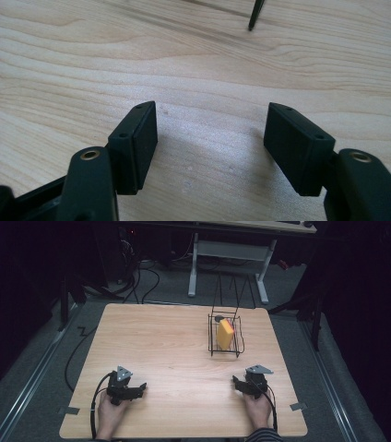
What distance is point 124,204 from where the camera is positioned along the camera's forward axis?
92mm

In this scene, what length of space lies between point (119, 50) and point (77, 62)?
28 mm

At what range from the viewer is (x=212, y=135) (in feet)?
0.357

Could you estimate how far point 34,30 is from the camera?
0.490ft

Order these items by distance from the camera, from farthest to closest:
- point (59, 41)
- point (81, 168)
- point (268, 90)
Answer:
point (59, 41), point (268, 90), point (81, 168)

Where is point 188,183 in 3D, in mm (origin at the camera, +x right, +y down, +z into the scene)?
(-3, 36, 97)

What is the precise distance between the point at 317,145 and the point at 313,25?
128 mm

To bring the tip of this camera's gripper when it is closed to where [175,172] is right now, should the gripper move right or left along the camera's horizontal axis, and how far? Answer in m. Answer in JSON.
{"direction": "left", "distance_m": 0.018}

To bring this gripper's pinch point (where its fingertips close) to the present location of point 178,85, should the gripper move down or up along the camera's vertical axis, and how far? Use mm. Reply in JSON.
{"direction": "up", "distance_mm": 22}

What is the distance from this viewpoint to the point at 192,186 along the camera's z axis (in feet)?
0.316

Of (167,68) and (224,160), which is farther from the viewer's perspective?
(167,68)

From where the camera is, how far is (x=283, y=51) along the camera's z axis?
5.49 inches

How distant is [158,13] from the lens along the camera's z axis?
0.522 feet

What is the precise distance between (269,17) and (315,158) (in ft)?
0.425

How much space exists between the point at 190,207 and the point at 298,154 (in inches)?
2.10

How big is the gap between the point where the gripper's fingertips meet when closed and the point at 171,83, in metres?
0.036

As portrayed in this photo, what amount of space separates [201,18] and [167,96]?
0.250 feet

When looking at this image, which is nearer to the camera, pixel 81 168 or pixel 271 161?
pixel 81 168

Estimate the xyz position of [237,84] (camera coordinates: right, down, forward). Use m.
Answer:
(0.026, -0.016, 0.126)

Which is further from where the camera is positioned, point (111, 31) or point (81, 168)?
point (111, 31)

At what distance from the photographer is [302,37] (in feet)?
0.482

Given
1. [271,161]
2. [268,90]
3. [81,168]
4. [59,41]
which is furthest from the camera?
[59,41]

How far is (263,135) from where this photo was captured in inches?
4.29

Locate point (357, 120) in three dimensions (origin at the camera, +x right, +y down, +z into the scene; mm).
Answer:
(93, 6, 114)

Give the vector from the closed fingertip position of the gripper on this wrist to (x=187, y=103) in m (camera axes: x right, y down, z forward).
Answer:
(-0.013, -0.011, 0.006)

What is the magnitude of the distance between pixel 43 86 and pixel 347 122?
0.601 ft

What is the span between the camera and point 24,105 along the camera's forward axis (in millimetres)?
118
